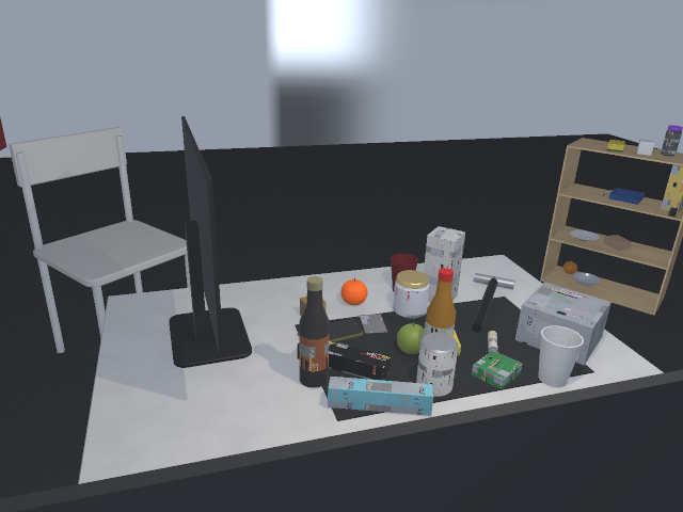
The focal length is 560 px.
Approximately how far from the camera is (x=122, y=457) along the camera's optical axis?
3.122 feet

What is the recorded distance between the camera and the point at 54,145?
6.629 ft

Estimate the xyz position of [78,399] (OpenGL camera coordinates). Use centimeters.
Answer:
(-94.4, -51.5, -200.1)

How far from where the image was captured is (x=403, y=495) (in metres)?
0.69

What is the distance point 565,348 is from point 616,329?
65.86 inches

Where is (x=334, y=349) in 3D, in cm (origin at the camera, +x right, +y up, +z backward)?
(-1.5, -20.0, -119.4)

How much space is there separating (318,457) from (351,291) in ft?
2.67

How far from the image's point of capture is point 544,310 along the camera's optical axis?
125.6 cm

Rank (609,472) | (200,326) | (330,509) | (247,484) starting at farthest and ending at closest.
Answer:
(200,326)
(609,472)
(330,509)
(247,484)

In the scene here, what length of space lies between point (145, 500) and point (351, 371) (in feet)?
2.10

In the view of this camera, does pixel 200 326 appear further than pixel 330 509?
Yes

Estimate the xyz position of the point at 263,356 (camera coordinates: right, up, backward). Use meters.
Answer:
(-0.174, -0.223, -1.233)

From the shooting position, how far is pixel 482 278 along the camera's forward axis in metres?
1.57

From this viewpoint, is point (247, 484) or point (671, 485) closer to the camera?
point (247, 484)

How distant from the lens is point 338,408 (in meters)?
1.08

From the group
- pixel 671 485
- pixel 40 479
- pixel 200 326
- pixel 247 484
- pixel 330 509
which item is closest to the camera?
pixel 247 484

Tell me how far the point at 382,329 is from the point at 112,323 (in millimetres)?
649

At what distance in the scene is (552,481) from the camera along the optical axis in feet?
2.51

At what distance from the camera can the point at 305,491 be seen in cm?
63.6

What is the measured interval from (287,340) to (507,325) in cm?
54.3

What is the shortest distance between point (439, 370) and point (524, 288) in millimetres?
599

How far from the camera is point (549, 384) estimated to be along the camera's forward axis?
116.3 cm
